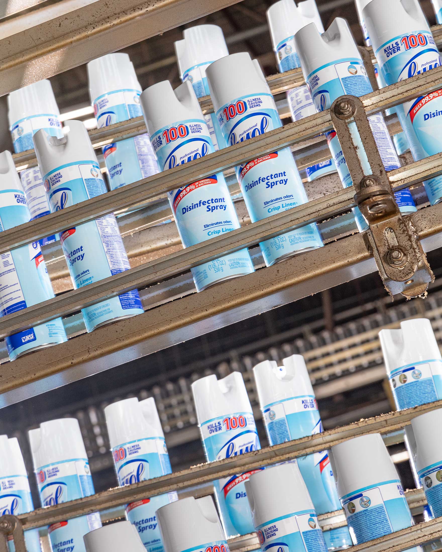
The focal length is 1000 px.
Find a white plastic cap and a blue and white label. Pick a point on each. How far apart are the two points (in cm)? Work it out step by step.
White plastic cap: at (361, 464), depth ≈ 107.5 cm
Blue and white label: at (200, 202), depth ≈ 108.1 cm
Gap across the image ≈ 33.2 cm
Depth gap = 108.1 - 107.5 = 0.6 cm
Straight-line distance = √(gap across the image² + depth gap²) = √(33.2² + 0.6²) = 33.2 cm
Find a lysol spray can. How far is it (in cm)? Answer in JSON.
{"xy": [341, 80], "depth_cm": 109.0}
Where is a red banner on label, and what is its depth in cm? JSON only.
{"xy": [192, 189], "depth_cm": 108.5}
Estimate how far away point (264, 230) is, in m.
1.02
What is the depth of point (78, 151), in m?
1.14
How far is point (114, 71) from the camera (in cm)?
127.6
